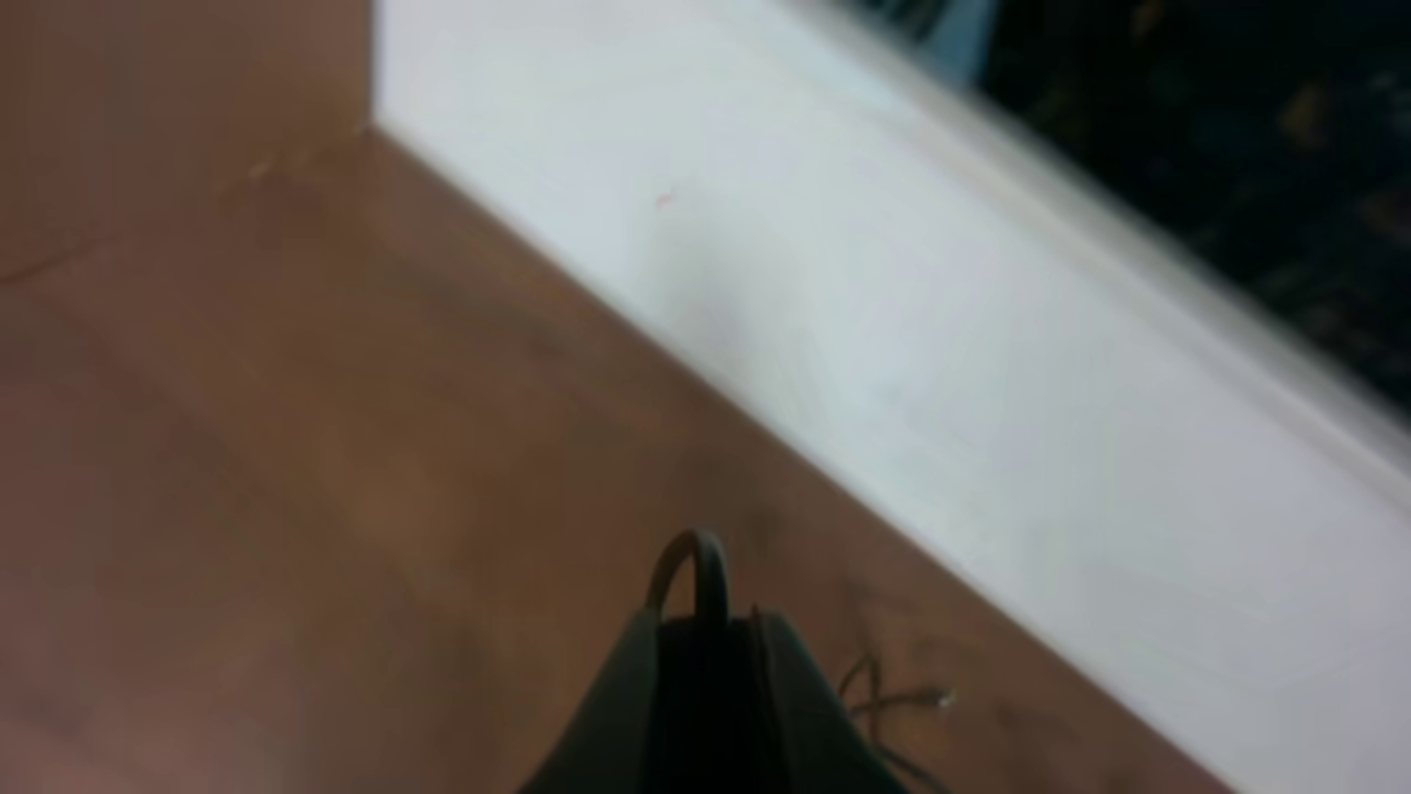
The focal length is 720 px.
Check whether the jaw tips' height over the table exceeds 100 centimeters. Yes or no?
no

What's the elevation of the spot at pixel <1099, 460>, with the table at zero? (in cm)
25.6

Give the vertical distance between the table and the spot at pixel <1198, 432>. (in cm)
32.7

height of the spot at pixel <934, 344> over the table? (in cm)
24.8

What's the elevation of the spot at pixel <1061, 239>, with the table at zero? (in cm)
37.8

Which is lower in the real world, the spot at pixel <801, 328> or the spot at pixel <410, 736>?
spot at pixel <410, 736>

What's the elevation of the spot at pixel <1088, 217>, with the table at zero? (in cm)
39.2

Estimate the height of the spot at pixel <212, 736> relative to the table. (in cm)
0.0

